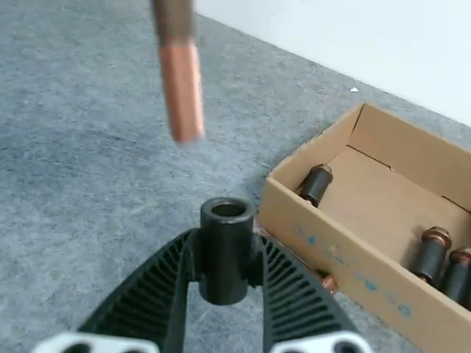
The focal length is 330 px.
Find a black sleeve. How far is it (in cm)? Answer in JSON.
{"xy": [227, 246], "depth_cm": 10.8}
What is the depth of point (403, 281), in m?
0.189
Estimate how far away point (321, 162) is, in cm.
30.7
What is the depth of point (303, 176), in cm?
28.7
